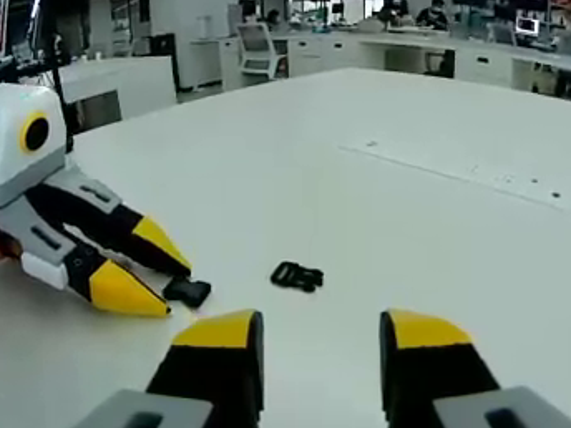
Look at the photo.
### Less than 9.5 cm from the camera: is that where point (568, 352) is?
[a] Yes
[b] No
b

### Less than 630 cm from the camera: is that where point (153, 4) is?
[a] No
[b] Yes
b

### Less than 200 cm from the camera: is that where point (311, 87) is?
[a] Yes
[b] No
a

### Less than 260 cm from the camera: is that where point (122, 24) is?
[a] Yes
[b] No
b

